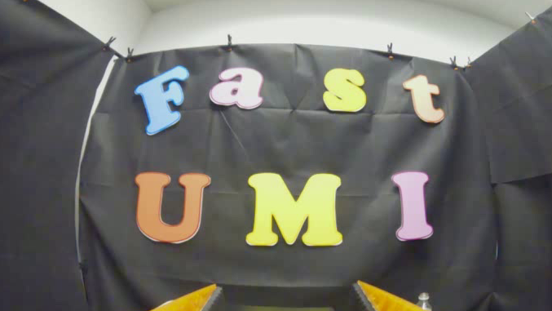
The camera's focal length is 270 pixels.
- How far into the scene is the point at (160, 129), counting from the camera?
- 109.0 centimetres
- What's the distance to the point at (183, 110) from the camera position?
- 113.0 centimetres
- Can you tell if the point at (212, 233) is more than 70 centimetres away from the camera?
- yes
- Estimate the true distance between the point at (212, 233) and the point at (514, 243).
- 122.0 centimetres
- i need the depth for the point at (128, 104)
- 116.5 centimetres
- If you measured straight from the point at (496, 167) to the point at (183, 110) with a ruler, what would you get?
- 145.0 centimetres
